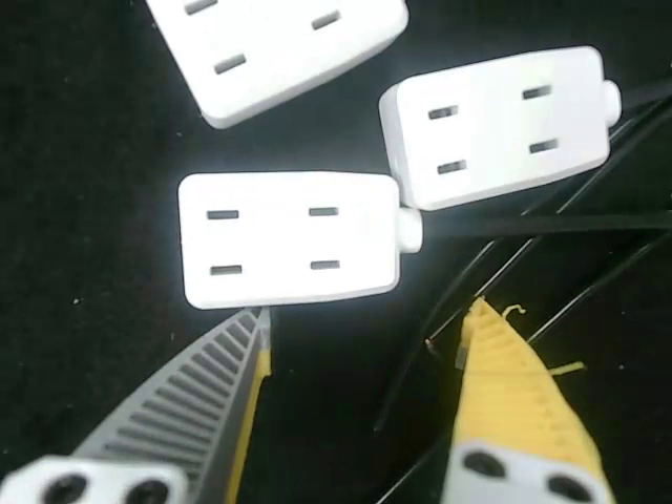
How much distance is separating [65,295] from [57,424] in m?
0.04

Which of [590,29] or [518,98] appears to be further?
[590,29]

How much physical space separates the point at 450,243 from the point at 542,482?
69 mm

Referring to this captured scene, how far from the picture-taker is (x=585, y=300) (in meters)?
0.14

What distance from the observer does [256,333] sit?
0.11 meters

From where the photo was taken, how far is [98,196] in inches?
4.78

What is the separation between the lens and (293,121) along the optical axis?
0.405 ft

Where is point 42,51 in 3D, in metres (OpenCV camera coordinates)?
(-0.068, -0.047, 0.115)

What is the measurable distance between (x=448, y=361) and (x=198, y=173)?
0.09m

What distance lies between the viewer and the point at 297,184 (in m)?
0.11

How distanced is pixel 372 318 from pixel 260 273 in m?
0.04

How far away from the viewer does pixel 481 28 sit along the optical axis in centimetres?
12.5

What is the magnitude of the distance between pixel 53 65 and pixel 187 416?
0.09 m

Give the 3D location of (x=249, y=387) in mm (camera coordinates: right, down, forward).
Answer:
(-16, 31, 103)

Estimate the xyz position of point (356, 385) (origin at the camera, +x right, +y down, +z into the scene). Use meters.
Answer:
(0.009, 0.039, 0.134)

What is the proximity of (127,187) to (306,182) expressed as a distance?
0.05 m

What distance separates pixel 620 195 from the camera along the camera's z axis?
134 millimetres

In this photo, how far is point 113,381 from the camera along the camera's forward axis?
0.420 ft

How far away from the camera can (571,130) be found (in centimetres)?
10.9

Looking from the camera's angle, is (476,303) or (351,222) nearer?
(351,222)
